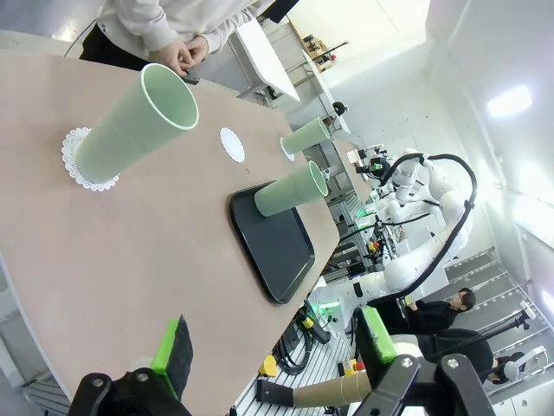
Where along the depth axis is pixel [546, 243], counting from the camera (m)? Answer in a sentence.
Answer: The distance from the camera to pixel [546, 243] is 2.71 m.
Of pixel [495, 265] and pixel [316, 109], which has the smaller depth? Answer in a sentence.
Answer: In the depth comparison of pixel [495, 265] and pixel [316, 109], the closer one is pixel [316, 109].
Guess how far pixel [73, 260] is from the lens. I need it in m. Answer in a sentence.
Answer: Pixel [73, 260] appears at a camera distance of 0.30 m.
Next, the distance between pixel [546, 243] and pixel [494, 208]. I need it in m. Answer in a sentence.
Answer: The distance from pixel [546, 243] to pixel [494, 208] is 1.67 m.
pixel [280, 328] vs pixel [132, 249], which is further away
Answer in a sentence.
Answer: Checking pixel [280, 328] against pixel [132, 249], the farther from the camera turns out to be pixel [280, 328].
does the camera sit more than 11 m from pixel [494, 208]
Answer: nope
